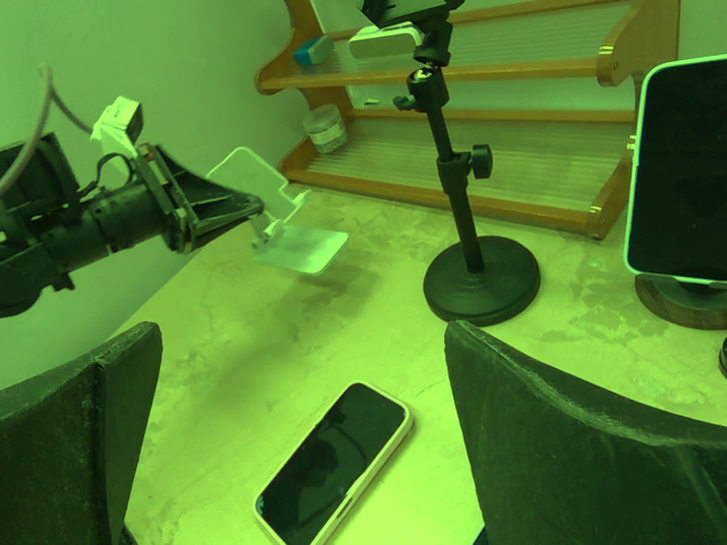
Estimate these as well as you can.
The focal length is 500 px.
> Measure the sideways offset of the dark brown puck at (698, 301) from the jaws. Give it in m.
From here, 0.304 m to the right.
